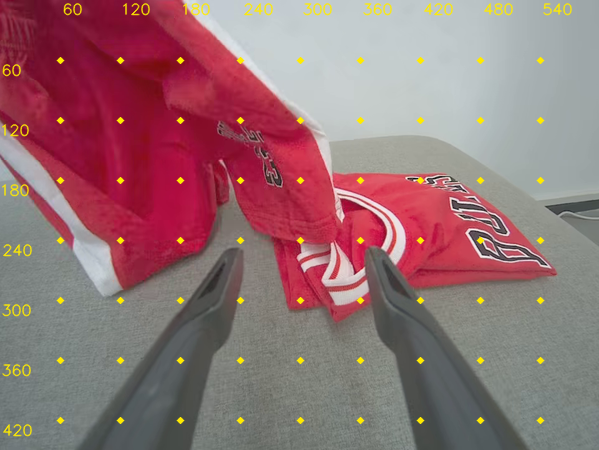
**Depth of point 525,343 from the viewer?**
198 millimetres.

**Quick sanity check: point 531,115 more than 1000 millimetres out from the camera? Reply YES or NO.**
NO.

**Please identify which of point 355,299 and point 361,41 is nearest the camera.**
Point 355,299.

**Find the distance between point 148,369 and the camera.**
63 millimetres.

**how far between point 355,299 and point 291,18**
512 millimetres.

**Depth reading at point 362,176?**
306 millimetres.

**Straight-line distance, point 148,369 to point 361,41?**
615 millimetres.

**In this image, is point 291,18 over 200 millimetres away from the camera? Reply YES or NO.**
YES.

